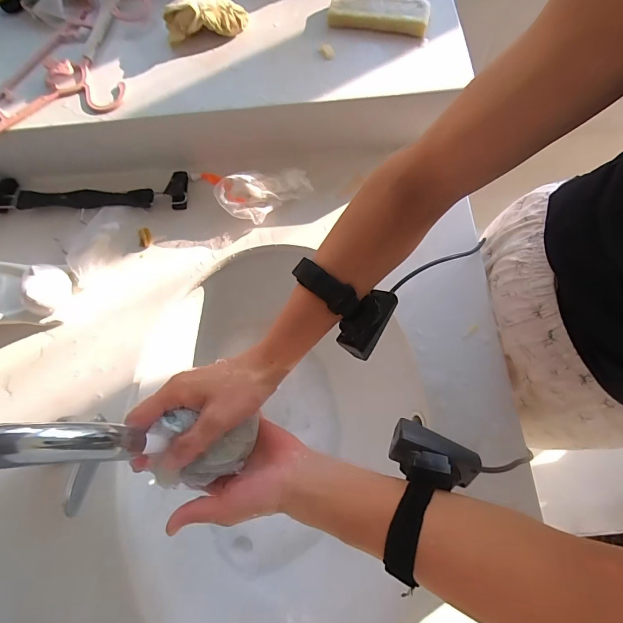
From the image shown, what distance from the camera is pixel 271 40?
46.4 centimetres

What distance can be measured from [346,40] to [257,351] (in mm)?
413

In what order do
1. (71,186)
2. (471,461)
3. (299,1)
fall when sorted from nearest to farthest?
1. (471,461)
2. (299,1)
3. (71,186)

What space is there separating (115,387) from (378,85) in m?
0.508

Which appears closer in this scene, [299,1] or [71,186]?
[299,1]

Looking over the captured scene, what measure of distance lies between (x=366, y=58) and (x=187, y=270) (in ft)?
1.173

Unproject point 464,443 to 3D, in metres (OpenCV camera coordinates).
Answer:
(0.176, 0.149, 0.412)

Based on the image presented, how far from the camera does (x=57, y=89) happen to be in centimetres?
45.9

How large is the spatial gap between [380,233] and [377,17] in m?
0.340

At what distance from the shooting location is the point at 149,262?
492mm

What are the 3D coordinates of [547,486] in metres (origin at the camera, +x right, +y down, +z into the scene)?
(0.774, 0.569, 1.178)

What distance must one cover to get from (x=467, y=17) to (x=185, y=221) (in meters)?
1.150

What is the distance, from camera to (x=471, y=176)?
0.263m

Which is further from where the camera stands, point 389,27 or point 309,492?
point 389,27

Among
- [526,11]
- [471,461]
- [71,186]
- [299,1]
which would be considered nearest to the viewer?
[471,461]

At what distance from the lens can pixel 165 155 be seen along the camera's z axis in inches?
20.04

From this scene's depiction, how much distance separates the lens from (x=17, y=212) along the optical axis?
0.520m

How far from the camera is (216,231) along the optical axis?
0.505 meters

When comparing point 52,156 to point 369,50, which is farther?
point 52,156

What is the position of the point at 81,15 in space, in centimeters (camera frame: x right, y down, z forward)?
(-32.4, -41.9, 49.5)

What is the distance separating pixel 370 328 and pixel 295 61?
36.2 centimetres

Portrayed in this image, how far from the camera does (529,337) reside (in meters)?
0.376

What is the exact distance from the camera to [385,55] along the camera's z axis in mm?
434
